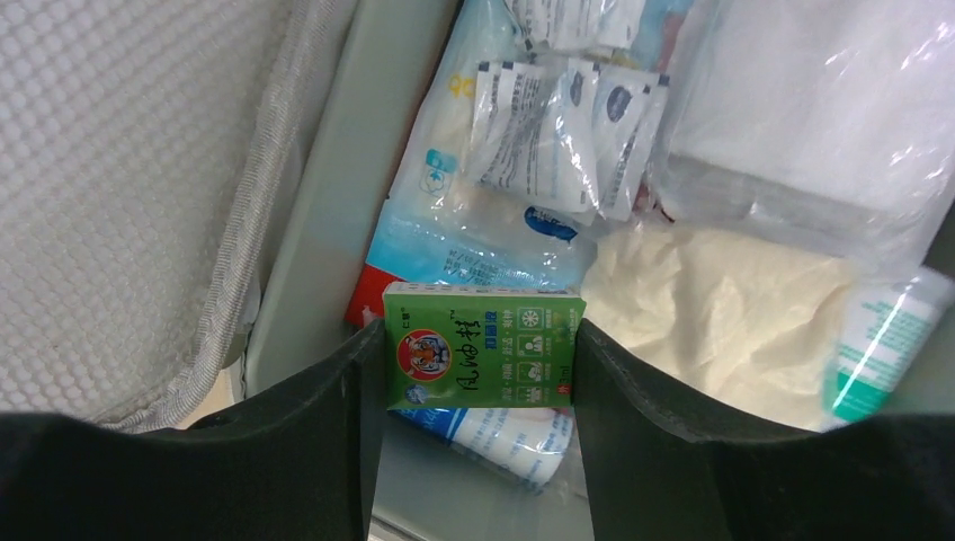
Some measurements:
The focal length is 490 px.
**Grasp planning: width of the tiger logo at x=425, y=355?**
1.5cm.

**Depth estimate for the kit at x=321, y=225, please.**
16.8cm.

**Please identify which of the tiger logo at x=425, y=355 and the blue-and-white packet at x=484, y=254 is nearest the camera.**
The tiger logo.

